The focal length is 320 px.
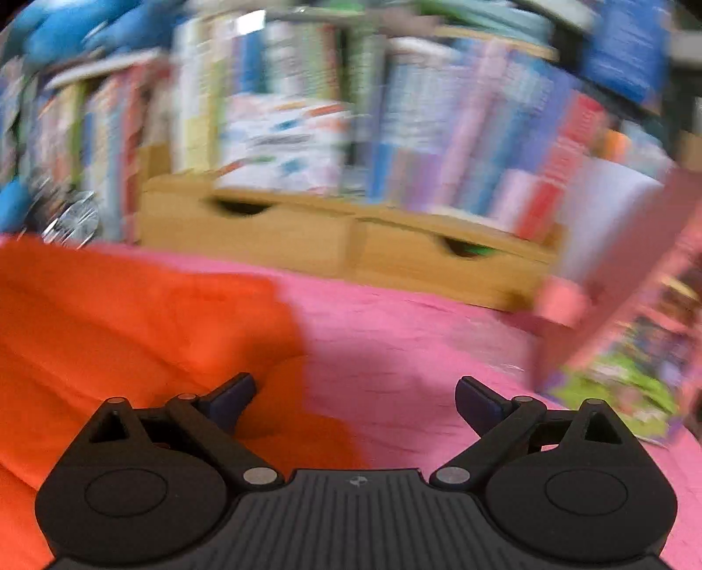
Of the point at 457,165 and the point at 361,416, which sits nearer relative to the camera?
the point at 361,416

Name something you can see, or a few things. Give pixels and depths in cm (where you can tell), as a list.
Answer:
- orange garment [131, 333]
- pink tabletop [416, 351]: 26.6 cm

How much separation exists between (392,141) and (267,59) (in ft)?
0.576

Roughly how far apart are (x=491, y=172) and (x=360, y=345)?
24.7 centimetres

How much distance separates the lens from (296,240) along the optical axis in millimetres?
321

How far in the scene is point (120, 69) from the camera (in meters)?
0.234

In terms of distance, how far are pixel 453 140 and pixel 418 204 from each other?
8.0 cm

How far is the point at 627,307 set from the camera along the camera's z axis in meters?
0.186

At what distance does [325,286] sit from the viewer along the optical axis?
0.321 m

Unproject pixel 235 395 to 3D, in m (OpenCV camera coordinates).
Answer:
(-0.043, 0.033, 0.109)

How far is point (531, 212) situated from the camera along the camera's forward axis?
34.8cm

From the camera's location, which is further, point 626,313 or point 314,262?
point 314,262

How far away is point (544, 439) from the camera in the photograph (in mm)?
77

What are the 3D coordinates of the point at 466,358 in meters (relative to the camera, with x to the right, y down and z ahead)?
(0.092, 0.047, 0.267)

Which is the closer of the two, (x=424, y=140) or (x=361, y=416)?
(x=361, y=416)

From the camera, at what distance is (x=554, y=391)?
0.234 metres

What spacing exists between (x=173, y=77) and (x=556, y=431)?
1.504ft

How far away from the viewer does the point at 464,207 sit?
355 millimetres
